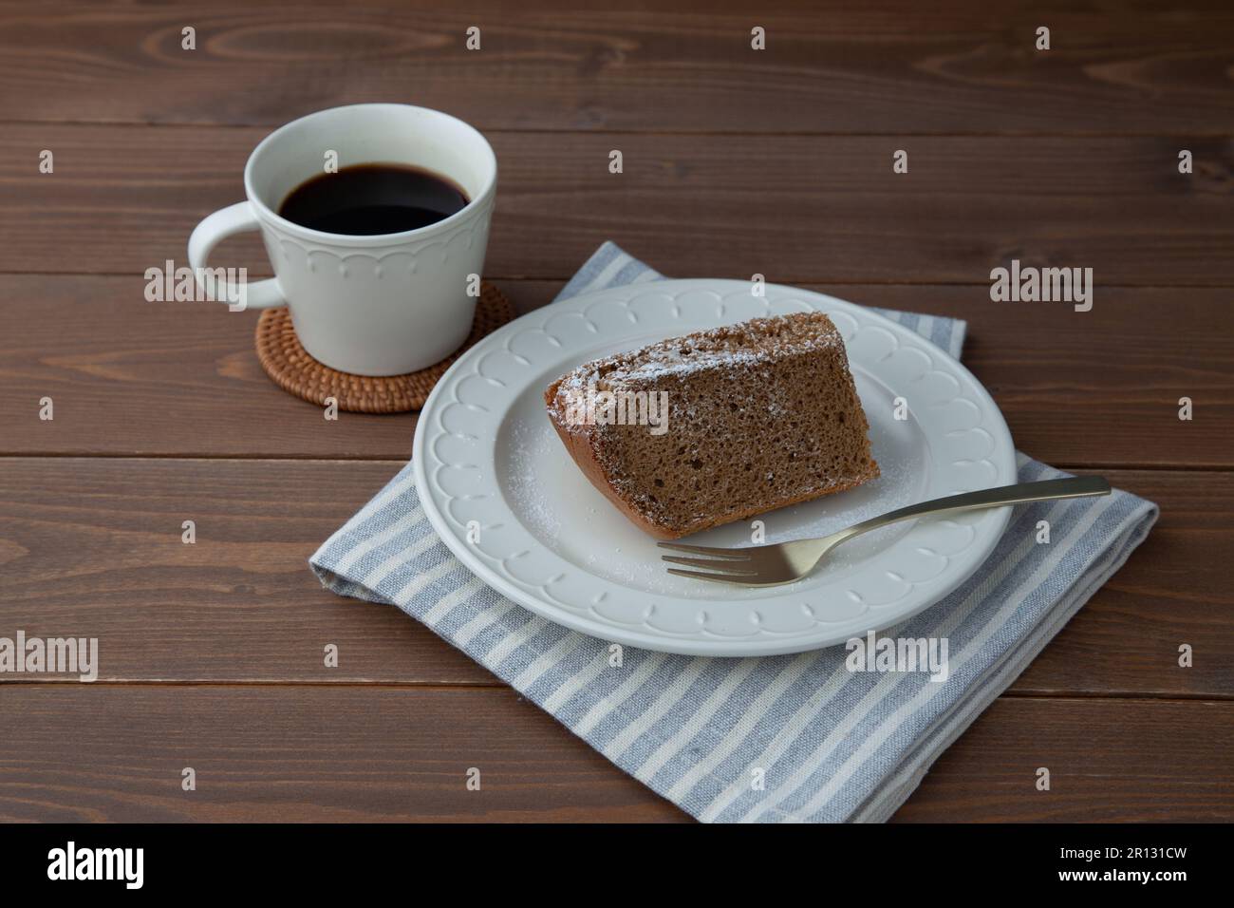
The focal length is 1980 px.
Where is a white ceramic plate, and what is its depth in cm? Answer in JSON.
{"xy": [621, 562], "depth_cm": 69.0}
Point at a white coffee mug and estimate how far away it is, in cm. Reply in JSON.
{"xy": [364, 272], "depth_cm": 73.9}
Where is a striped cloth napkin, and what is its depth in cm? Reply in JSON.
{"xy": [754, 701], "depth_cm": 65.5}
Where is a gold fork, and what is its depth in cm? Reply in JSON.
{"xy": [814, 550], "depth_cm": 67.9}
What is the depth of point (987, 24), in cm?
102.8
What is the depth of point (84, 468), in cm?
74.5
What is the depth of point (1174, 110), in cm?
95.8
